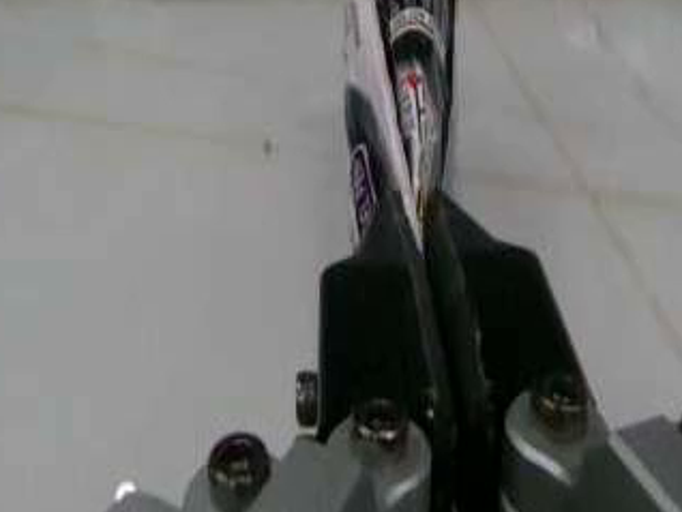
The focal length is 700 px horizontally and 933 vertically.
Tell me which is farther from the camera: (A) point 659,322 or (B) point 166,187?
(B) point 166,187

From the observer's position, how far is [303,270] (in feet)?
0.816

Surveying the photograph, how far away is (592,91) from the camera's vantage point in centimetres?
30.4

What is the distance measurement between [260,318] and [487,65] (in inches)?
6.30

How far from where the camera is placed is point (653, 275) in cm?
22.6

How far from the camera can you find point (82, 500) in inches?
7.75

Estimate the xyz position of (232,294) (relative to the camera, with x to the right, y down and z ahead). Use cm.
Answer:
(-3.8, 1.0, 24.6)

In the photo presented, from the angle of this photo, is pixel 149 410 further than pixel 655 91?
No

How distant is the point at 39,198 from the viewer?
0.994 ft

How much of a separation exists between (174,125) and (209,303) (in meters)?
0.110

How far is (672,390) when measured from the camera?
0.639ft

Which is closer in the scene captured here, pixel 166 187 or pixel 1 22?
pixel 166 187

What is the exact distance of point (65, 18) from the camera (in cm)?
43.7

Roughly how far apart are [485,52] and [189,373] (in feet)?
0.645

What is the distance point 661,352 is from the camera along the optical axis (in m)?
0.204

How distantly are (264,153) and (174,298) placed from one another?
0.075 metres

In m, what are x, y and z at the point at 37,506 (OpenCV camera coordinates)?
(-0.086, 0.053, 0.197)

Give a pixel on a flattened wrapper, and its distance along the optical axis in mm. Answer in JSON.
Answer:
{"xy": [397, 33], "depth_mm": 154}
